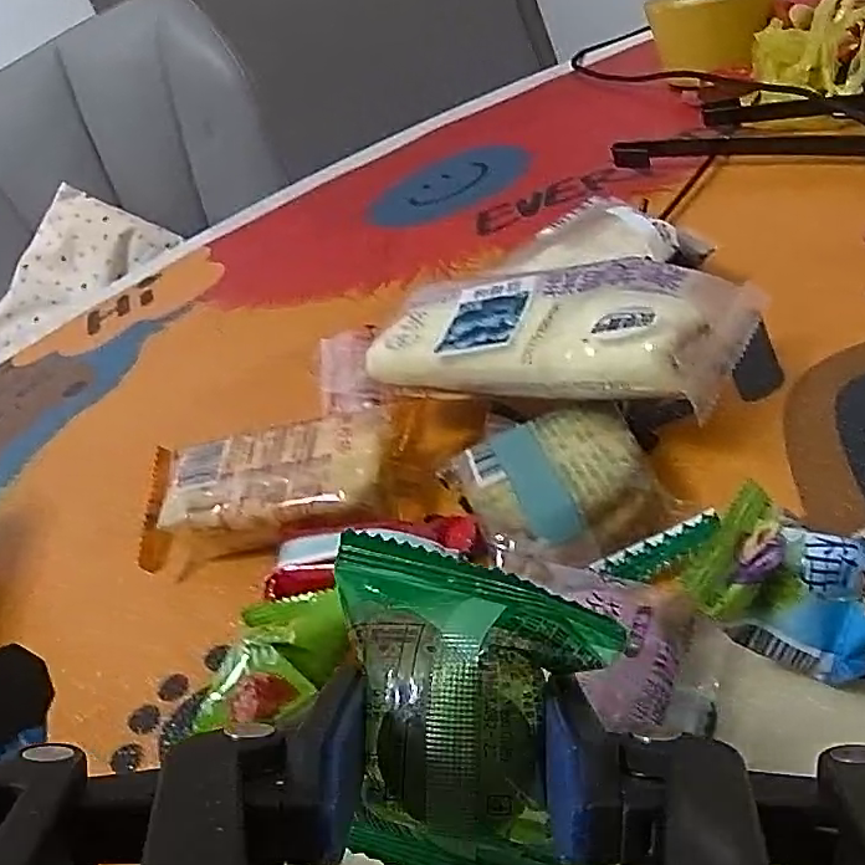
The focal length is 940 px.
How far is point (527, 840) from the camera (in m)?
0.128
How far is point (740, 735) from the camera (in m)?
0.201
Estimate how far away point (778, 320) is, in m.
0.311
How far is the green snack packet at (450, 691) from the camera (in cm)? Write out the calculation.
Physical size ≈ 4.0 cm
Edges: (406, 821), (492, 569)
Size in pixels = √((492 - 406)² + (821 - 569)²) = 266 px
Depth = focal length × physical size / size in pixels = 940 × 4.0 / 266 = 14.1 cm
